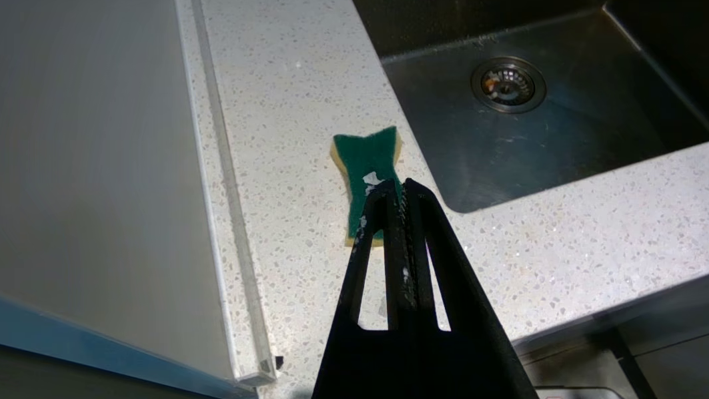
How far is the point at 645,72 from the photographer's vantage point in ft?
2.22

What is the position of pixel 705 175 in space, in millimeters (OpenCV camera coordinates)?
(281, -19, 338)

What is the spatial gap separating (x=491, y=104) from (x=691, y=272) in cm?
41.9

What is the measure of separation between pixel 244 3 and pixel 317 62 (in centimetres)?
9.9

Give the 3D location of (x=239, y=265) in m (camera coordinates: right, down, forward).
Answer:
(-0.072, 0.042, 0.271)

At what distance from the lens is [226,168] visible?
322 millimetres

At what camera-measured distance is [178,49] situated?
365mm

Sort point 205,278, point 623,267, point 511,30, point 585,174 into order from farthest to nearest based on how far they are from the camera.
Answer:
1. point 511,30
2. point 585,174
3. point 623,267
4. point 205,278

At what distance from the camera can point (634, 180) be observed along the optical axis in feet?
1.09

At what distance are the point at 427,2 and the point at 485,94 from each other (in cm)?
16.3

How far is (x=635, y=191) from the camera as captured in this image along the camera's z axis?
1.079 feet

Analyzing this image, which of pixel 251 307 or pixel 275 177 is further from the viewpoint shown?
pixel 275 177

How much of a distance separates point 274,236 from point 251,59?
169mm

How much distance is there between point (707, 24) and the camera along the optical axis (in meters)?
0.59

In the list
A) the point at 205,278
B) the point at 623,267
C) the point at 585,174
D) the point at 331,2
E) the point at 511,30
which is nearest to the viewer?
the point at 205,278

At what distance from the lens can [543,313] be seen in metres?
0.29

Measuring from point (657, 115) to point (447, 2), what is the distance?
14.05 inches

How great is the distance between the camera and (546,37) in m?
0.72

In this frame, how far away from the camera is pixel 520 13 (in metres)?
0.71

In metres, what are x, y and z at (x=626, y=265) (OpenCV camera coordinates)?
(0.193, 0.047, 0.299)

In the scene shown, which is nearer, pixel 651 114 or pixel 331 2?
pixel 331 2

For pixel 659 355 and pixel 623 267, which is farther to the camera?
pixel 659 355

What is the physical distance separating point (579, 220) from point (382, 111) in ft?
0.58
